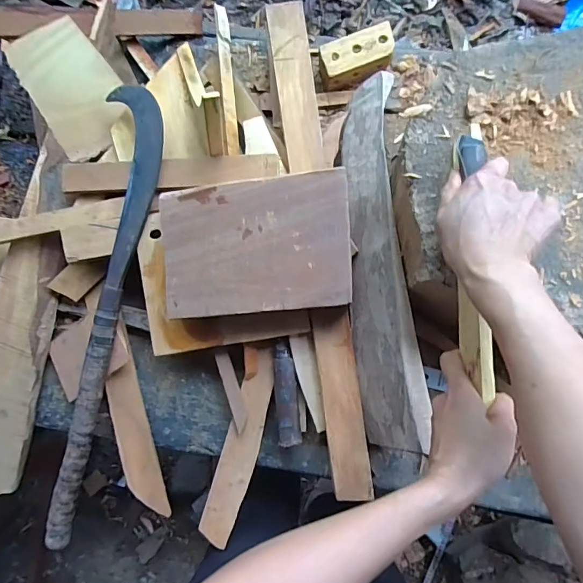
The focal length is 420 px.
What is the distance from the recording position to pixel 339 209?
1.647 feet

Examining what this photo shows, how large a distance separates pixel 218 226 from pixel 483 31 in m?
1.148

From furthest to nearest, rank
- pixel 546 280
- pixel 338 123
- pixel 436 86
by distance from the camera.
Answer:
pixel 338 123 → pixel 436 86 → pixel 546 280

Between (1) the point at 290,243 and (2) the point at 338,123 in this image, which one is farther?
(2) the point at 338,123

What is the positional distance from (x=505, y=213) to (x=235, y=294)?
11.63 inches

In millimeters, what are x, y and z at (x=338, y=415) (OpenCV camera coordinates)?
(61, 163, 549)

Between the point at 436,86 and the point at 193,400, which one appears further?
the point at 193,400

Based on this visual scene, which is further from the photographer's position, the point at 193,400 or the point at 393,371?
the point at 193,400

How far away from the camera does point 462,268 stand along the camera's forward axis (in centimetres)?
34.5

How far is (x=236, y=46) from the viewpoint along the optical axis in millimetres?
691

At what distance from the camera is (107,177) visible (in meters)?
0.569

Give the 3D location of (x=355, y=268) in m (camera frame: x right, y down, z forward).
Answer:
(0.087, -0.031, 0.576)

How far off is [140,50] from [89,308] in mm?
421

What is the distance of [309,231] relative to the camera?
50.5 cm

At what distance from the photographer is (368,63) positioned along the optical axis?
2.074ft

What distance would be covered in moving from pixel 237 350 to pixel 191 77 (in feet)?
1.293

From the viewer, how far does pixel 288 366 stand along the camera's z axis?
56.1cm

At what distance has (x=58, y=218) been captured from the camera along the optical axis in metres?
0.578

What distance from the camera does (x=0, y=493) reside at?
61.3 centimetres

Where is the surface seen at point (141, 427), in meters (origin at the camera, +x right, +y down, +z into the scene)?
(-0.213, 0.195, 0.593)

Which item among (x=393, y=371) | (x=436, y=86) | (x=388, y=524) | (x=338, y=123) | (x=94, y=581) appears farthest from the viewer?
(x=94, y=581)

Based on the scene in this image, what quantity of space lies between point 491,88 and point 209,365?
49.0 centimetres

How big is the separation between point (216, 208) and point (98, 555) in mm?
1227
